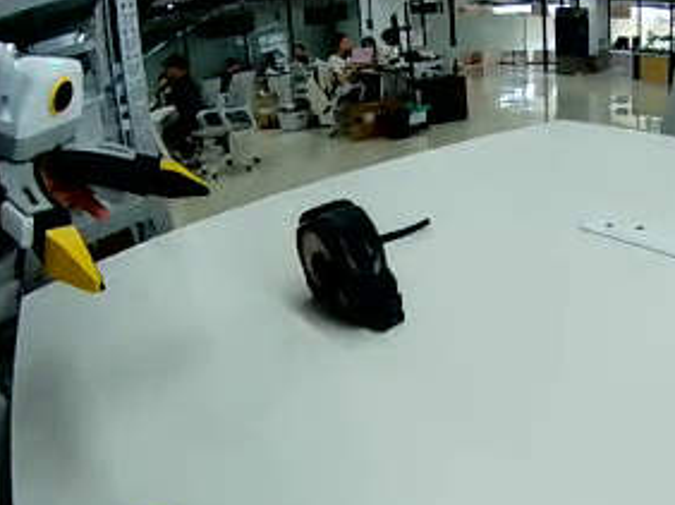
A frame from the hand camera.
range to the spot at (403, 37): 549.4 cm.
depth order the spot at (434, 171) vs the spot at (53, 180) - farther: The spot at (434, 171).
the spot at (601, 290) camera distance: 37.7 cm.
estimated depth of the spot at (190, 209): 369.0 cm.
viewer distance to the spot at (276, 424): 30.4 cm.
the spot at (367, 56) depth: 523.7 cm.
